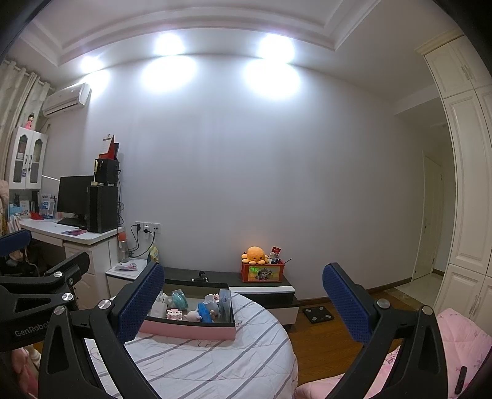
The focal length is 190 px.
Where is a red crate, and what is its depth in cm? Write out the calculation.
Location: (257, 273)
Edges: (241, 273), (283, 270)
Span in the image = √((283 − 241)² + (273 − 270)²) = 42 px
Physical span ≈ 33.1 cm
Depth = focal length × physical span / span in the image = 190 × 33.1 / 42 = 149.7 cm
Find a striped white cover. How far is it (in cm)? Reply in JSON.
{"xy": [257, 366], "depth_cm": 30.2}
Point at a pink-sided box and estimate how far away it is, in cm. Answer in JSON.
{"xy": [221, 330], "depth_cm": 38.9}
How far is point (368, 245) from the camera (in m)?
1.76
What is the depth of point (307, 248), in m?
1.68
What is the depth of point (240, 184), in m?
1.57
